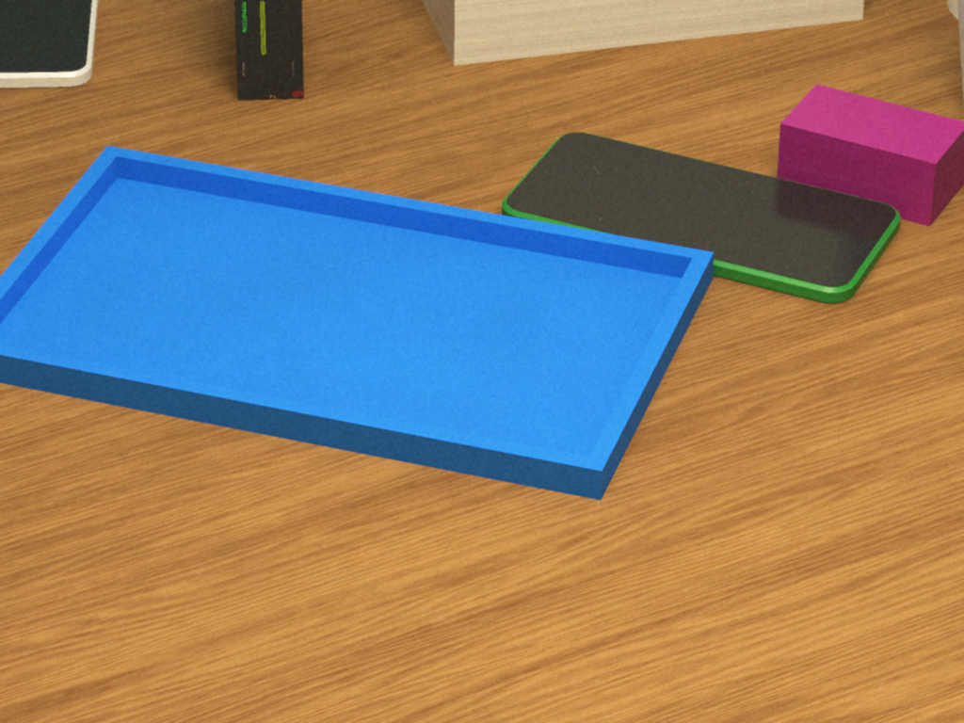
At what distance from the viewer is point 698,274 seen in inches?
58.46

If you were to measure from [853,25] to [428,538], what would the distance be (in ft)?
1.496

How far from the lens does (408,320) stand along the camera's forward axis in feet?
4.834

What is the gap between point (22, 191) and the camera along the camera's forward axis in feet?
5.126

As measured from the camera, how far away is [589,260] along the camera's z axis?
1512 mm

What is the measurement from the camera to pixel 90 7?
5.537 feet

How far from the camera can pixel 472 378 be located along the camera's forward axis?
4.718 feet

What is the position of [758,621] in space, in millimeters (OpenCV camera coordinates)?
(101, 96, 1312)

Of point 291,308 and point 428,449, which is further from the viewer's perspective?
point 291,308

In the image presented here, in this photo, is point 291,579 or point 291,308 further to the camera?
point 291,308

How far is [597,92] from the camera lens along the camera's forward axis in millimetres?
1640

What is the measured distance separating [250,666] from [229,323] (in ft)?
0.730

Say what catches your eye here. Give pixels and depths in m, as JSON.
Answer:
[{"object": "block", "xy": [874, 152], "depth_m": 1.539}]

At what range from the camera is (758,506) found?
1373 millimetres

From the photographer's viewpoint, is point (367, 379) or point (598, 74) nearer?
point (367, 379)

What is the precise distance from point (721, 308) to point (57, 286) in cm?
27.7

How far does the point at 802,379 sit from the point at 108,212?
315mm

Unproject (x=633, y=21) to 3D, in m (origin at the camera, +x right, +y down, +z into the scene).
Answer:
(0.071, -0.159, 1.671)
